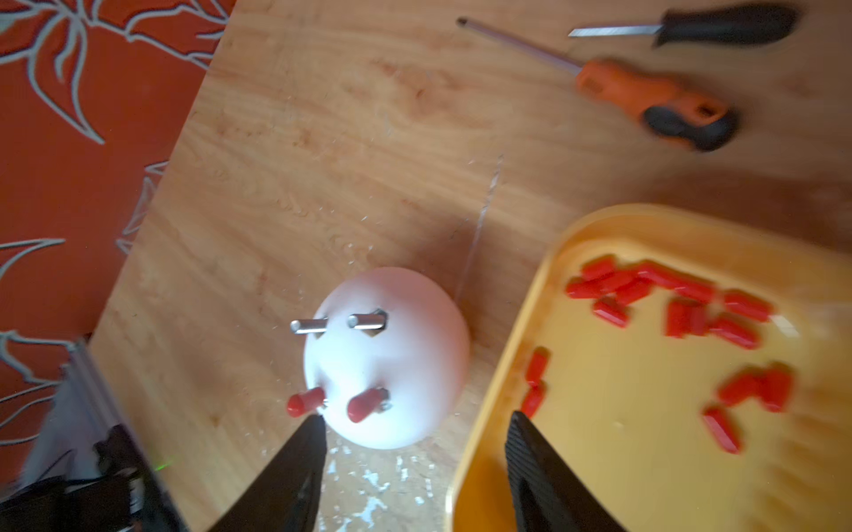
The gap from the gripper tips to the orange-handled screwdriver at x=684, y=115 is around 25.0 cm.
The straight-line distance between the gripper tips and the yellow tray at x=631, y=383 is 19.6 cm.
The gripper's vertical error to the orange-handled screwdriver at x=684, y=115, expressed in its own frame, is 7.9 cm up.
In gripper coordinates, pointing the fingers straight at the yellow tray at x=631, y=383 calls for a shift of 15.2 cm right and 8.1 cm down.
